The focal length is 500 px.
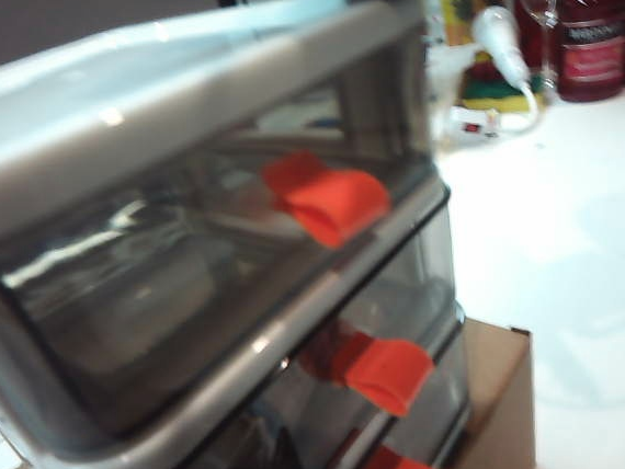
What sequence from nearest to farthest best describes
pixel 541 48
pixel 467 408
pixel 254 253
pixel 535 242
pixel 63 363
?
pixel 63 363 → pixel 254 253 → pixel 467 408 → pixel 535 242 → pixel 541 48

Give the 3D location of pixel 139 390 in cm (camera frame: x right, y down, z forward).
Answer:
(-3.2, 2.9, 9.3)

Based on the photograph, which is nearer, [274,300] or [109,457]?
[109,457]

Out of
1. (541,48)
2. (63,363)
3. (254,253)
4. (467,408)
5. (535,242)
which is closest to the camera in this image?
(63,363)

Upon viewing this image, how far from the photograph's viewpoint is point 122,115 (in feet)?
0.26

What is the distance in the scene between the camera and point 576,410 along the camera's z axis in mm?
292

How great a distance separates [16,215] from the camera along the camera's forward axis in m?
0.07

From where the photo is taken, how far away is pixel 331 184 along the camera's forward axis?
107 millimetres

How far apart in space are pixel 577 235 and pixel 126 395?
441mm

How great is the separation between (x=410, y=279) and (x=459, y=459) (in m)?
0.09

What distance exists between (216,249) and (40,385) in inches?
1.51

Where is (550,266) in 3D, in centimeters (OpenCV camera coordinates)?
(19.7, 2.7, 41.1)

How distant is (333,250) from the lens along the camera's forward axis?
12.4 centimetres

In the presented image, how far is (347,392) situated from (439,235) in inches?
2.20

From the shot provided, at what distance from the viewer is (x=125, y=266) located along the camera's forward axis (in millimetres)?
88

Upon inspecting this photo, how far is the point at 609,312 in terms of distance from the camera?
0.35 meters

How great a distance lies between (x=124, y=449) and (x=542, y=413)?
0.28 meters

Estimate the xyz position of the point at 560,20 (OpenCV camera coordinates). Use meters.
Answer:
(0.343, -0.296, 0.694)

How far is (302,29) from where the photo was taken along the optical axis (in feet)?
0.34

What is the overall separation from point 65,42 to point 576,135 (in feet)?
1.91

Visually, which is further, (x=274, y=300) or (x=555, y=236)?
(x=555, y=236)

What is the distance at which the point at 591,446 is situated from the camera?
0.27 metres

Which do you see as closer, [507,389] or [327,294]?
[327,294]
